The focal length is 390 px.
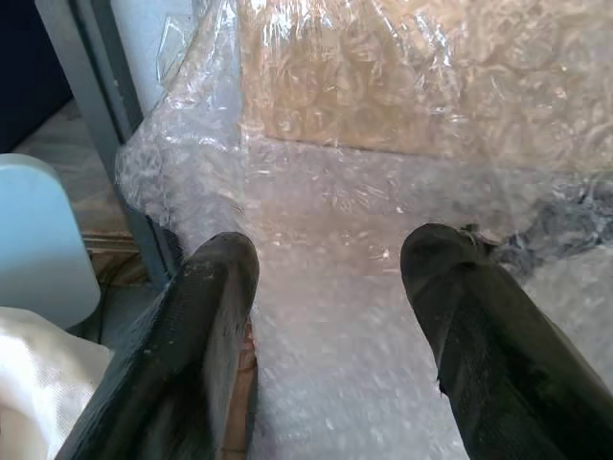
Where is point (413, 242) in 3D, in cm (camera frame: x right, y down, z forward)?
(2.7, 0.4, 10.2)

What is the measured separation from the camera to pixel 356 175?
114 millimetres

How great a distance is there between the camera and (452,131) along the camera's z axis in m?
0.098

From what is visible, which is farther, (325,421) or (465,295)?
(325,421)

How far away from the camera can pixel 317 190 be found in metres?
0.120

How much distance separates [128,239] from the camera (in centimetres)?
95.6

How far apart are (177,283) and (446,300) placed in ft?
0.175

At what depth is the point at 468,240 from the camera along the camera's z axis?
91mm

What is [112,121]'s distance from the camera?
2.236ft

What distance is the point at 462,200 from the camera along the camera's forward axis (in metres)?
0.105

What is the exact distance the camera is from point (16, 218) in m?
0.344

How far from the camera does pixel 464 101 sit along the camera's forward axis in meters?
0.095

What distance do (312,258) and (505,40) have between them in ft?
0.276

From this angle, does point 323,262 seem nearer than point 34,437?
Yes

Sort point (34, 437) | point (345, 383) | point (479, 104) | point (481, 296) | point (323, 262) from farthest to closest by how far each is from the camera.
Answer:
point (34, 437), point (345, 383), point (323, 262), point (479, 104), point (481, 296)

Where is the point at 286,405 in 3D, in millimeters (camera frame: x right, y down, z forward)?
(-11, 89, 195)

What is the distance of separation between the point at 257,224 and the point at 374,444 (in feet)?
0.392

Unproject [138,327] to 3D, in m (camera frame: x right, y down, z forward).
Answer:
(-0.029, 0.016, 0.065)

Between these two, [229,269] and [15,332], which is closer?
[229,269]

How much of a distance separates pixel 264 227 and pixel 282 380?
9.0 centimetres

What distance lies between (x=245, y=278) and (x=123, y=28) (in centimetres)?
68.4

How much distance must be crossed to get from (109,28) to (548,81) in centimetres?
70.1

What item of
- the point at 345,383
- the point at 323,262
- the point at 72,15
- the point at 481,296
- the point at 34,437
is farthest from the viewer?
the point at 72,15
